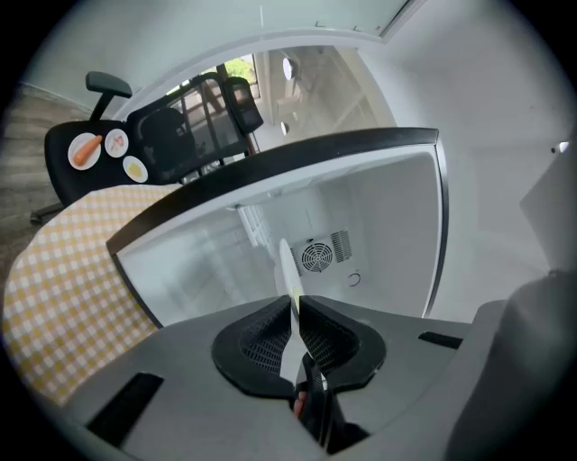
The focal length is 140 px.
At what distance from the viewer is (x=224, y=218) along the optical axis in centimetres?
30.1

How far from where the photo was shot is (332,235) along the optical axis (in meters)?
0.339

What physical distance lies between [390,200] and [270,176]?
0.214 metres

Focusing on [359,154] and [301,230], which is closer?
[359,154]

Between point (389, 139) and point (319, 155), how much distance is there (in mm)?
76

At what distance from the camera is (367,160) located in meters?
0.103

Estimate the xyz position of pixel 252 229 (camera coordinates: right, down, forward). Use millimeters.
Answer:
(-45, 0, 156)

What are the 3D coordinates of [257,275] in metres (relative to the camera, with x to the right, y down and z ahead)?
(-0.091, 0.128, 0.351)

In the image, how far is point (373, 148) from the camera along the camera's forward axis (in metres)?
0.099

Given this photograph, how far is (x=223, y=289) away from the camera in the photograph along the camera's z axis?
0.311m

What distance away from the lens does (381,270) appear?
0.960 feet

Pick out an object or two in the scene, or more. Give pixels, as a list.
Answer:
- plate (286,269)

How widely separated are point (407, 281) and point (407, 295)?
38 mm

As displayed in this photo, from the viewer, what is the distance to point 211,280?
11.04 inches

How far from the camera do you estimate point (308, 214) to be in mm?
320

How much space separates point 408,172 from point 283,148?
177 mm

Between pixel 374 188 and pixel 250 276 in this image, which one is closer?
pixel 374 188

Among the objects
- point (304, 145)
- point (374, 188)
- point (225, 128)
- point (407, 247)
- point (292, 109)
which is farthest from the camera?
point (292, 109)
